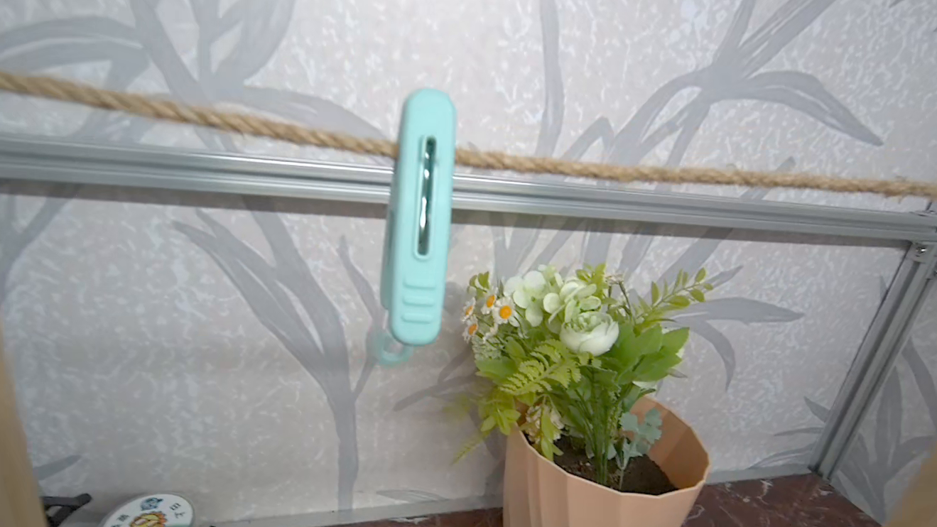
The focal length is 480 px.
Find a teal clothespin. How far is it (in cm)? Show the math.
Pixel: (424, 168)
Edge pixels: (387, 224), (450, 230)
Size in pixels = √((450 − 387)² + (230 − 224)²) = 63 px
True size ≈ 1.6 cm
Depth = focal length × true size / size in pixels = 480 × 1.6 / 63 = 12.2 cm
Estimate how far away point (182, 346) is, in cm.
50.0
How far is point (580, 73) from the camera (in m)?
0.495
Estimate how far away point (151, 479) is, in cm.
55.0
